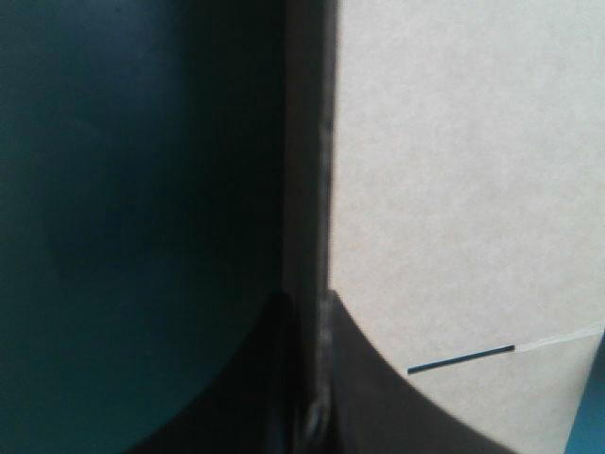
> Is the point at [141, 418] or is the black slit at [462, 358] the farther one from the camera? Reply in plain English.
The black slit at [462, 358], it's more distant.
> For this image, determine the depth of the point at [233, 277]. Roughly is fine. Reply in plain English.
About 0.16 meters.
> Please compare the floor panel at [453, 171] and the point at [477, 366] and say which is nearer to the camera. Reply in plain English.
The floor panel at [453, 171] is closer to the camera.
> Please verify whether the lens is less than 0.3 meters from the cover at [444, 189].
Yes
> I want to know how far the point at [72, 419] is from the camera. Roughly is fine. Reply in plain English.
Around 0.16 meters.
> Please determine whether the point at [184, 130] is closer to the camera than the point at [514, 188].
Yes
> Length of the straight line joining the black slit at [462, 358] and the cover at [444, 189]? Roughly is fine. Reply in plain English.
About 0.08 meters, straight-line.
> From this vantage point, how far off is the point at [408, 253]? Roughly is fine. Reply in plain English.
Roughly 0.18 meters from the viewpoint.
